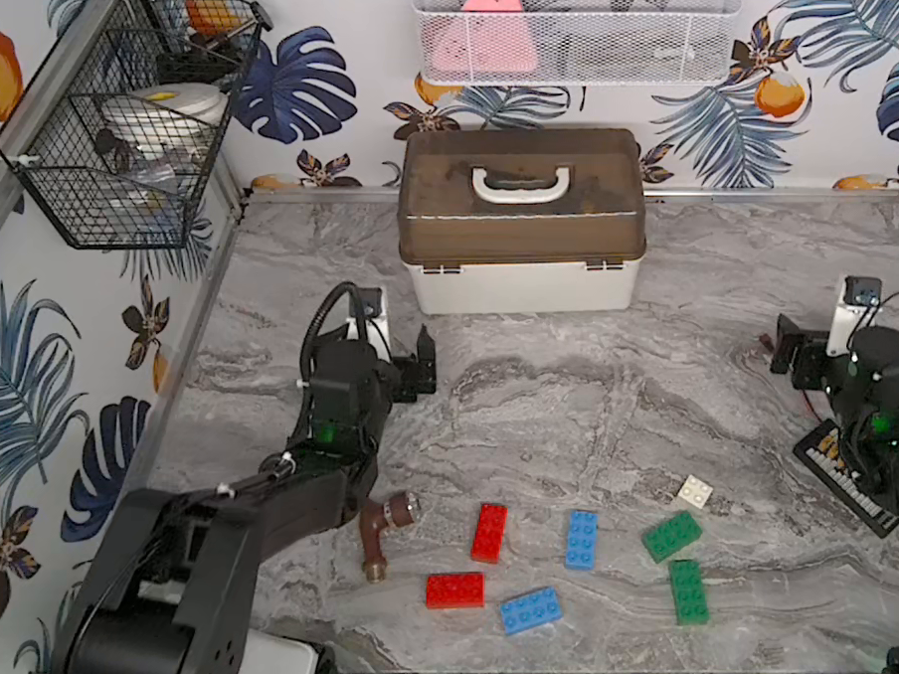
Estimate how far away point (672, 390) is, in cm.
101.2
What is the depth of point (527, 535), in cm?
88.5
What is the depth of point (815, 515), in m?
0.900
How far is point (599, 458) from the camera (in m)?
0.948
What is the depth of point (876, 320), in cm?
108.4
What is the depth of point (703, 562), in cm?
86.3
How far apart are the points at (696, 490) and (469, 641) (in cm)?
31.4
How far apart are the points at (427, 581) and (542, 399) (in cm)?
27.3
